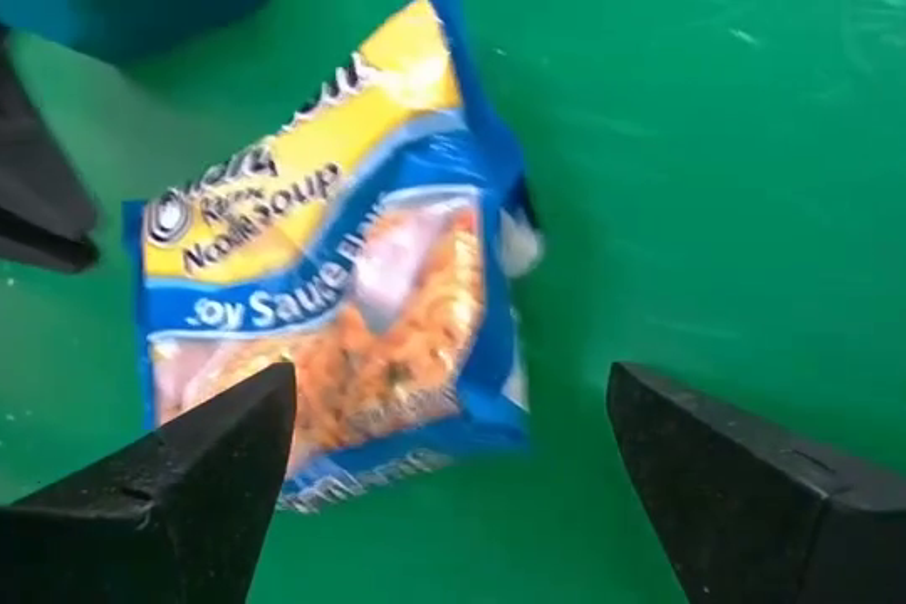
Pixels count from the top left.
1. Quick one: is the blue bin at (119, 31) leftward of the tool tip? Yes or no?
Yes
2. Do I correct left or right to get aligned with the orange-yellow noodle packet?
left
3. My camera shows the orange-yellow noodle packet; should I move up or down in this frame to point straight at it?
up
4. Wrist camera view: which way, up or down, to aim the gripper at the blue bin?
up
